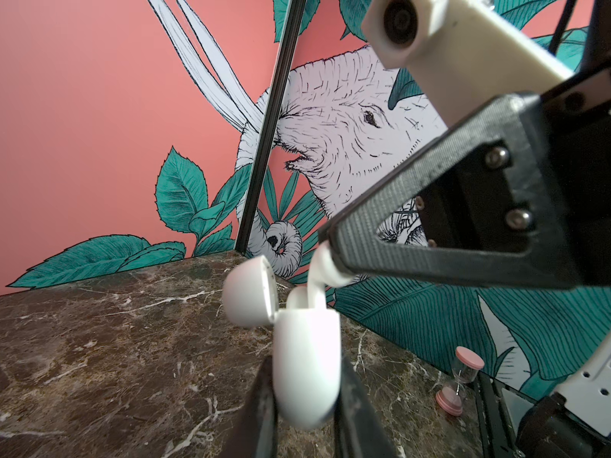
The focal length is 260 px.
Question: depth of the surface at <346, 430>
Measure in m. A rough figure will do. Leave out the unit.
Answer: 0.07

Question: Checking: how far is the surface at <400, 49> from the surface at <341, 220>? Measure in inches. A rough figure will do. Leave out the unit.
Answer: 4

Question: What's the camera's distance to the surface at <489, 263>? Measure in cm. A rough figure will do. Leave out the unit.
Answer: 9

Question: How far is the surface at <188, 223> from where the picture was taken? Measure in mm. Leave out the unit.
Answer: 714

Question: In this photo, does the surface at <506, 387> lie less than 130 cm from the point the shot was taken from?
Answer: Yes

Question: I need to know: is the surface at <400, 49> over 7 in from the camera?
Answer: No

